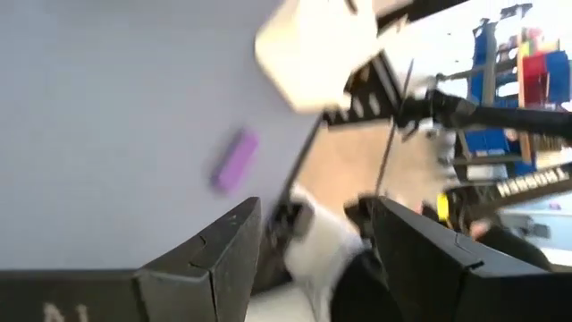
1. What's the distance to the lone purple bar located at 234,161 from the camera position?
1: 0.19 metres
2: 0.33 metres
2
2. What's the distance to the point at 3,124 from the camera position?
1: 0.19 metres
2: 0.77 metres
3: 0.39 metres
1
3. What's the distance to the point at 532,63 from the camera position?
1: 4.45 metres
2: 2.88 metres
2
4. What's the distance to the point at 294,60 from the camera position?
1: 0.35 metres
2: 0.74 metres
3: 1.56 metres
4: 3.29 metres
1
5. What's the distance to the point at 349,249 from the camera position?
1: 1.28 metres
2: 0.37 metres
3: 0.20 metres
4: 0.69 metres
4
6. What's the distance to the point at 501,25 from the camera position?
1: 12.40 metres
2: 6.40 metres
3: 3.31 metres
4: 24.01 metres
3
